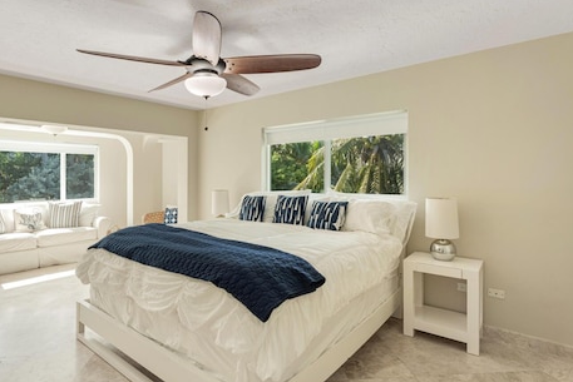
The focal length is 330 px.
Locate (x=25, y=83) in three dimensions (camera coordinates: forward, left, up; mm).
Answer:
(3262, 2786, 1151)

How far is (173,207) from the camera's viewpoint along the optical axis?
6691 mm

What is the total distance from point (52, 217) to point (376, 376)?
5.30 meters

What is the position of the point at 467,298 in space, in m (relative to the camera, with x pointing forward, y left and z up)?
(2.77, -1.39, -0.84)

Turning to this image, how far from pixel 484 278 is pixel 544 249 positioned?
486 mm

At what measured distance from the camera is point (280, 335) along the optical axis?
1.60m

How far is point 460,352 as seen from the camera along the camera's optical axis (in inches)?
105

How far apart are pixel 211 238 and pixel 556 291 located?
2.65 m

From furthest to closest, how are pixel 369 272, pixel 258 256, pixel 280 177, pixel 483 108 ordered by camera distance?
pixel 280 177 > pixel 483 108 > pixel 369 272 > pixel 258 256

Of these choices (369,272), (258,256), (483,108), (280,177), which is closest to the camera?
(258,256)

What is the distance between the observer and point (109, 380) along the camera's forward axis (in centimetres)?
211

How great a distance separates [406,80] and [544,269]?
1956 millimetres

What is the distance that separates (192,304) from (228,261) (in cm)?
31

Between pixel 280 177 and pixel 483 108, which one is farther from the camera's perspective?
pixel 280 177

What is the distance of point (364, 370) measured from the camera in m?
2.37

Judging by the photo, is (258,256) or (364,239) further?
(364,239)

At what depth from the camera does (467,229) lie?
10.0 feet

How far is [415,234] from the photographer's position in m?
3.31

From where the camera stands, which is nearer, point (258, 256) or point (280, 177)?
point (258, 256)

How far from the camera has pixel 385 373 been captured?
2.34m

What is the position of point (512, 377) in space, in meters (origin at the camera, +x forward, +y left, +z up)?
(2.36, -1.46, -1.22)

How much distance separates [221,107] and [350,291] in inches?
140

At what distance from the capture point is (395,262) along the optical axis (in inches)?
116
